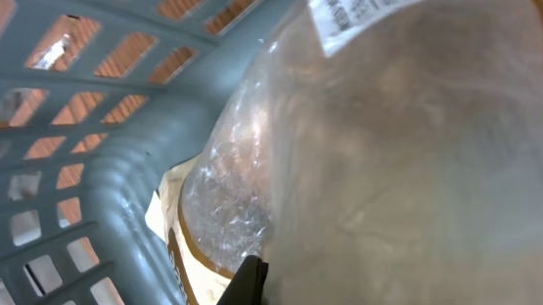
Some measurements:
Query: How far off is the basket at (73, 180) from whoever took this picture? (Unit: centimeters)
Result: Approx. 18.2 cm.
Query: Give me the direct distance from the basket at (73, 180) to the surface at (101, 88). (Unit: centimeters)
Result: Approx. 8.3 cm.
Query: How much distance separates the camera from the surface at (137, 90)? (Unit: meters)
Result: Approx. 0.142 m.
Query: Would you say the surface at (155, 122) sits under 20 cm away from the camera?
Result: Yes.
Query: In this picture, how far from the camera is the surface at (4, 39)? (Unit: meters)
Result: Approx. 0.084 m.
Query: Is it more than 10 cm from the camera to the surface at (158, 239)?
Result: Yes.
